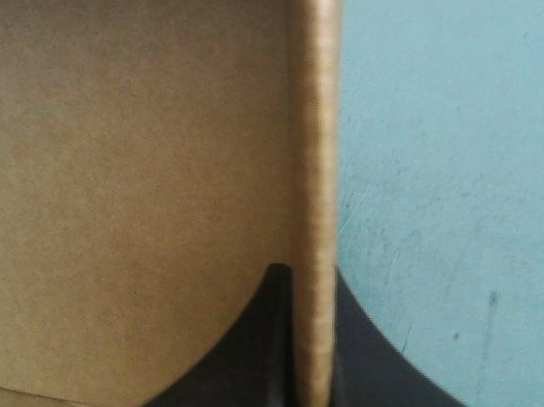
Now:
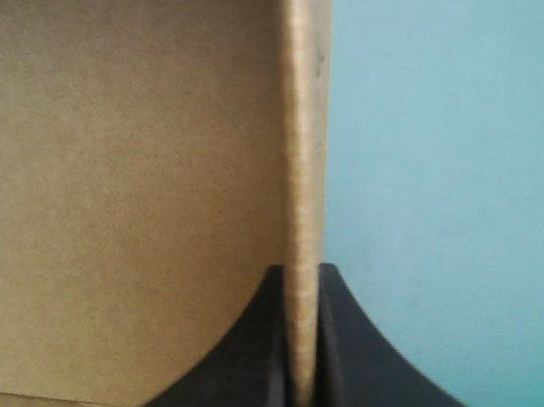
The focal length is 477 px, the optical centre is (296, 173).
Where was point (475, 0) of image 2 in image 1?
out of view
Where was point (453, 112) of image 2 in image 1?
out of view
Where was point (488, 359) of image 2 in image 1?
out of view
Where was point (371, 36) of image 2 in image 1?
out of view
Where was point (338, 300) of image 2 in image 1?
on the gripper
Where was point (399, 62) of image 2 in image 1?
out of view
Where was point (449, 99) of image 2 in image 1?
out of view
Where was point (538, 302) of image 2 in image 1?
out of view
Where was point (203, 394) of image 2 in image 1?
on the gripper
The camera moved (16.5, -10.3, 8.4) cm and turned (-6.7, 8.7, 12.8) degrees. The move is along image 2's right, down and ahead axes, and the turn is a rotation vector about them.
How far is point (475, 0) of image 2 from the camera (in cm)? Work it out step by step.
Match in image 1: out of view, so can't triangulate
Estimated depth ≈ 32.4 cm
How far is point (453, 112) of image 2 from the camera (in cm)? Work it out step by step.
Match in image 1: out of view, so can't triangulate
Estimated depth ≈ 31.3 cm
